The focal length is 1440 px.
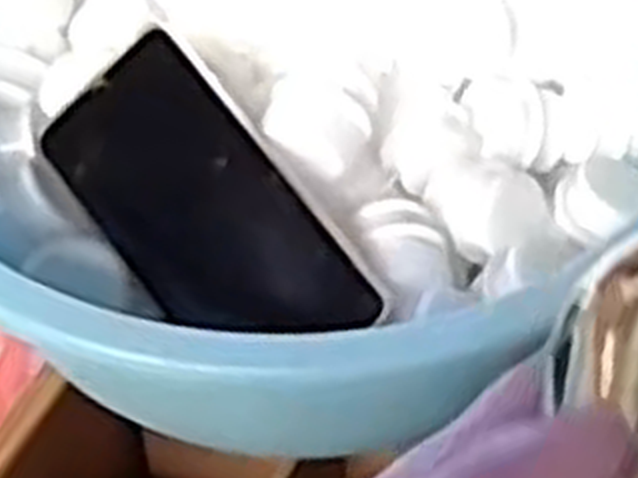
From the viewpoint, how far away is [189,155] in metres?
0.59

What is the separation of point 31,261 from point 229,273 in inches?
3.05

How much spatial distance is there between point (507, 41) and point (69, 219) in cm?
20.8

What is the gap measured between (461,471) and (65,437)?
0.34 metres

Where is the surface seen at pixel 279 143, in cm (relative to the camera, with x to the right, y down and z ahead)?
(-1.6, -3.9, 58.9)

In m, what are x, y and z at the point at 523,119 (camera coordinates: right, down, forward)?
(0.091, -0.054, 0.642)

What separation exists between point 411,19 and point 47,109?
165 millimetres

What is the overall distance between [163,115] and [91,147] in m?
0.04

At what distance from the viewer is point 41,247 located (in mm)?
586

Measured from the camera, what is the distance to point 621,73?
64.7cm

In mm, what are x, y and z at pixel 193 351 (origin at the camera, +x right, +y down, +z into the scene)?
(-45, 40, 526)

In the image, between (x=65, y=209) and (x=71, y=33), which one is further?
(x=71, y=33)

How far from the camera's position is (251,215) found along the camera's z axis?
575 mm

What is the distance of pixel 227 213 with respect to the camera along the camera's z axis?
57.7 centimetres

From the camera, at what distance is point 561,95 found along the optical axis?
0.65 meters

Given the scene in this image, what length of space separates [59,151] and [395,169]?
0.14 meters

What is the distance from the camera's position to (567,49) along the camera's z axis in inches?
25.90

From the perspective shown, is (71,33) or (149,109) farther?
(71,33)

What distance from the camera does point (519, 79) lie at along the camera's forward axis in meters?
0.65

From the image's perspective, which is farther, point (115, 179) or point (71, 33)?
point (71, 33)

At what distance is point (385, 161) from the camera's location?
0.63 meters
